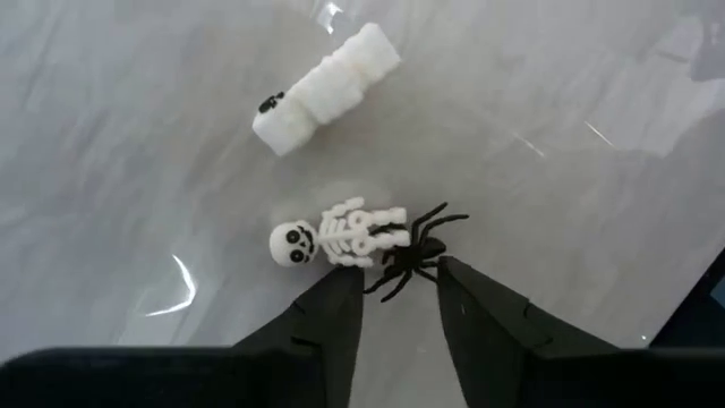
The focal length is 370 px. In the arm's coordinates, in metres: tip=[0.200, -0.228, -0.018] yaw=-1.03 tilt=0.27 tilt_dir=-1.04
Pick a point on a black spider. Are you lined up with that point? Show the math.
Black spider: at (414, 256)
Spot straight below the gripper: (399, 271)
Offset right in the picture ≈ -0.001 m
Offset up in the picture ≈ 0.010 m
Picture right, in the arm's axes = (cos(yaw), sin(yaw)) = (cos(-1.03), sin(-1.03)) = (0.515, -0.857)
Picture up, in the arm's axes = (-sin(yaw), cos(yaw)) = (0.857, 0.515)
Move = offset right × picture right + offset up × picture up = -0.001 × (0.515, -0.857) + 0.010 × (0.857, 0.515) = (0.008, 0.006) m
Goal = tip + move = (0.200, -0.228) + (0.008, 0.006) = (0.208, -0.222) m
Distance to move = √(0.008² + 0.006²) = 0.010 m
Lined up (within 0.02 m)? 0.010 < 0.02, so yes
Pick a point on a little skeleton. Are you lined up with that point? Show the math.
Little skeleton: at (292, 255)
Spot straight below the gripper: (399, 271)
Offset right in the picture ≈ -0.032 m
Offset up in the picture ≈ 0.017 m
Picture right, in the arm's axes = (cos(yaw), sin(yaw)) = (cos(-1.03), sin(-1.03)) = (0.515, -0.857)
Picture up, in the arm's axes = (-sin(yaw), cos(yaw)) = (0.857, 0.515)
Move = offset right × picture right + offset up × picture up = -0.032 × (0.515, -0.857) + 0.017 × (0.857, 0.515) = (-0.002, 0.036) m
Goal = tip + move = (0.200, -0.228) + (-0.002, 0.036) = (0.198, -0.192) m
Distance to move = √((-0.002)² + 0.036²) = 0.036 m
Lined up (within 0.02 m)? 0.036 ≥ 0.02, so no
